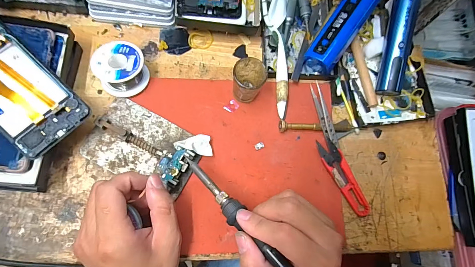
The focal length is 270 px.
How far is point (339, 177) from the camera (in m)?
0.317
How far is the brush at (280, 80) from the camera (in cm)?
33.2
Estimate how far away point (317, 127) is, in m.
0.329
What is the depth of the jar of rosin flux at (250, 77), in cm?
31.2
